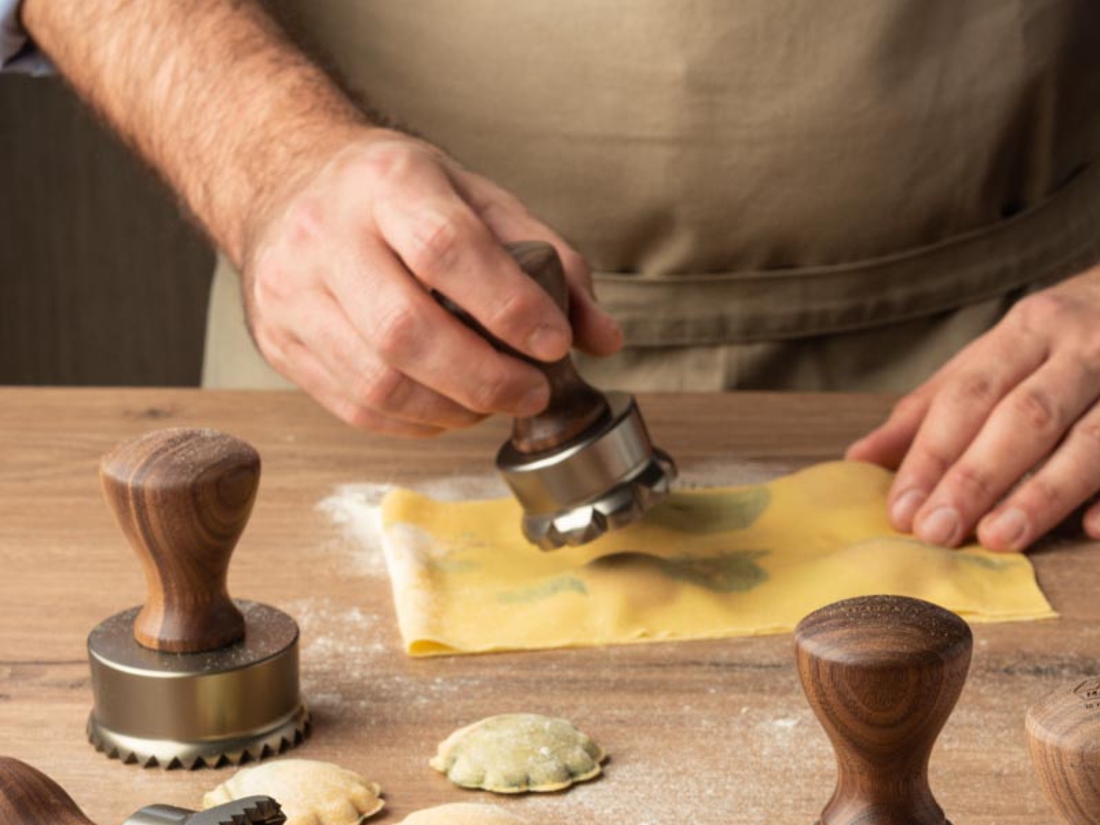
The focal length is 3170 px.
Question: Of the two, pixel column 526, row 356 and pixel column 994, row 24, which is closest to the camera?
Answer: pixel column 526, row 356

Question: Of the two, pixel column 527, row 11 and pixel column 613, row 552, which is closest to the camera?
Answer: pixel column 613, row 552

Question: How far does the yellow pasta sheet lie from the point of view of this shot? Roughly is fine. Spell it out.
Answer: one hundred forty centimetres

Question: If I drew a straight line from pixel column 526, row 356 to the yellow pasta sheet at column 680, row 565, how long would it be? Roughly is fine. Spell it out.
Answer: twelve centimetres

Question: Tell me the distance between pixel column 994, row 24 and pixel column 527, row 11. Roughly is fine. Spell it out.
Answer: twenty-six centimetres

